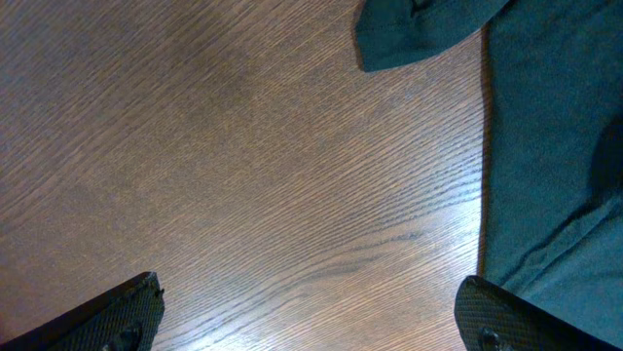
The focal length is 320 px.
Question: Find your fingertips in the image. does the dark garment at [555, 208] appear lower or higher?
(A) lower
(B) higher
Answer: (B) higher

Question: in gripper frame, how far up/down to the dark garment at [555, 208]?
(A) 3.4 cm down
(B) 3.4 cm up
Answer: (A) 3.4 cm down

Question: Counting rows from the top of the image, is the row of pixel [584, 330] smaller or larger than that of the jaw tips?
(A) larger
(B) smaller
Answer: (A) larger

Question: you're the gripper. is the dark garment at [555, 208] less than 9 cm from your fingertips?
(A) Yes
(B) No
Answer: (B) No

